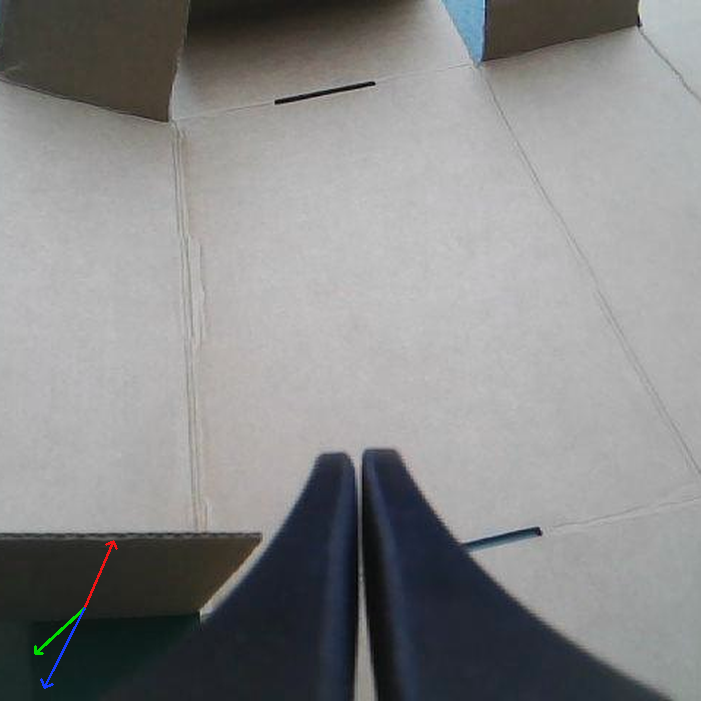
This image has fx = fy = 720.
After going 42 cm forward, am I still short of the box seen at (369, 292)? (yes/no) No
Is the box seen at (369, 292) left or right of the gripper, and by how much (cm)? Right: 0.9 cm
